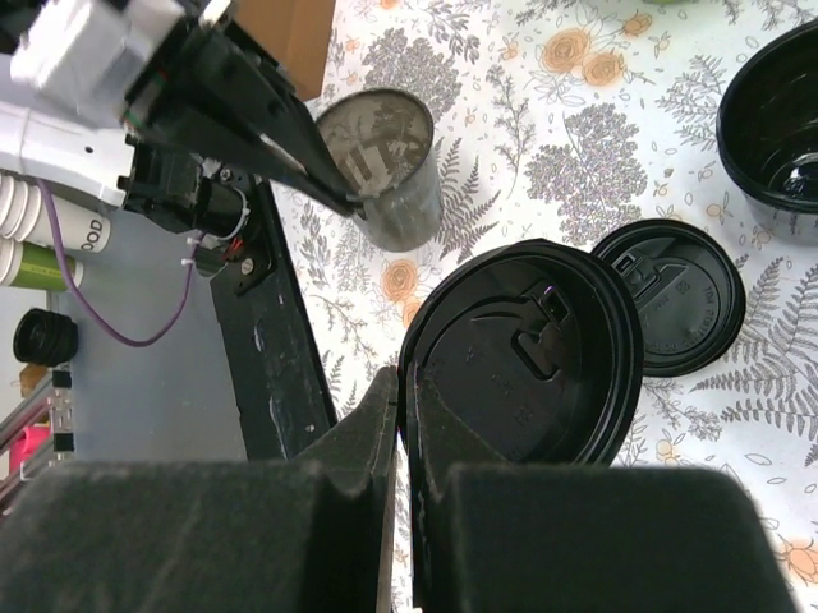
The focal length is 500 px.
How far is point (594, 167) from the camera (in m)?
0.378
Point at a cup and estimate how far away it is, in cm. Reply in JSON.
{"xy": [378, 130], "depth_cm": 31.8}
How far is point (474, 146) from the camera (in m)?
0.445
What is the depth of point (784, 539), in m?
0.275
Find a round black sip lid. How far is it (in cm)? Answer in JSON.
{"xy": [527, 339], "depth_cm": 16.2}
